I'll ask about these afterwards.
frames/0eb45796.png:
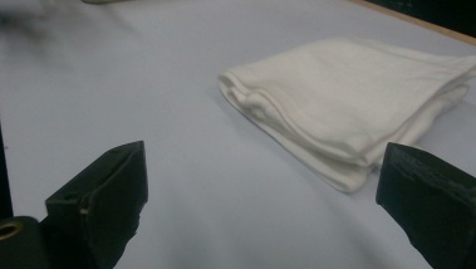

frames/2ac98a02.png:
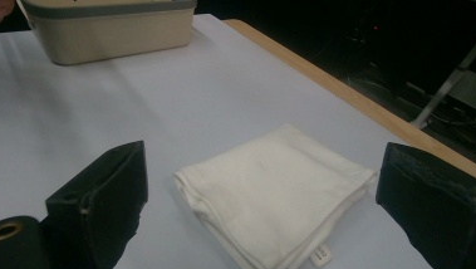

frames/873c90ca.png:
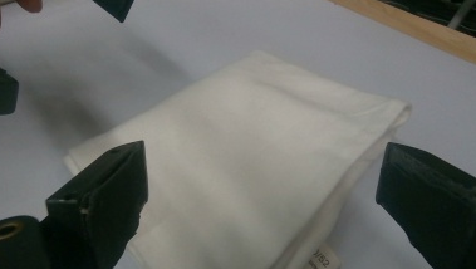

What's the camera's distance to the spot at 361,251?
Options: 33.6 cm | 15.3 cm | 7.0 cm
15.3 cm

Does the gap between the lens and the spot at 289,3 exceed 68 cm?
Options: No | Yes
No

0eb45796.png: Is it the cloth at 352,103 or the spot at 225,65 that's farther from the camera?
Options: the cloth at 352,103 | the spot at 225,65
the spot at 225,65

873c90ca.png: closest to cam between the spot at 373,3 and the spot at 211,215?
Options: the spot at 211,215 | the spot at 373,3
the spot at 211,215

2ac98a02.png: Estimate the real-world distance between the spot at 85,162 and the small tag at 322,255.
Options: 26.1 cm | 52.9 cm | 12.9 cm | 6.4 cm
26.1 cm

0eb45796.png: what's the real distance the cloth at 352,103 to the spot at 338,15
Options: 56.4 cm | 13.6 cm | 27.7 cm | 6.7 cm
27.7 cm

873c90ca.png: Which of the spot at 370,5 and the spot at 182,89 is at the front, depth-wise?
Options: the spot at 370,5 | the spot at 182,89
the spot at 182,89

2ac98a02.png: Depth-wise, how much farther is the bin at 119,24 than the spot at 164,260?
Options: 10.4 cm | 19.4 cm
19.4 cm

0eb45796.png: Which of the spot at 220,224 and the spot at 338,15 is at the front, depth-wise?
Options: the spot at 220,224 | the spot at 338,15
the spot at 220,224

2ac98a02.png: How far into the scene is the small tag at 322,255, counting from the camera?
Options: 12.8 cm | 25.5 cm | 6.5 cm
25.5 cm

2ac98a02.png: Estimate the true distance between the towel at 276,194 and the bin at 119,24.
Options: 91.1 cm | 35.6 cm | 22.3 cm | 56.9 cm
35.6 cm

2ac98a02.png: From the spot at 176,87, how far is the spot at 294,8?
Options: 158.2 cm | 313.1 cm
158.2 cm

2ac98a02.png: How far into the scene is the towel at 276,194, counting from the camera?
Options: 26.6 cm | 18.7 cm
26.6 cm

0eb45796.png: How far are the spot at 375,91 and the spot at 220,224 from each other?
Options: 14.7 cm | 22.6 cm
14.7 cm

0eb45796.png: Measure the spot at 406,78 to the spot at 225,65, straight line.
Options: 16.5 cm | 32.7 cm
16.5 cm

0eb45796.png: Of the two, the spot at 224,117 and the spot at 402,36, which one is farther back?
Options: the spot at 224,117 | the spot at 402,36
the spot at 402,36

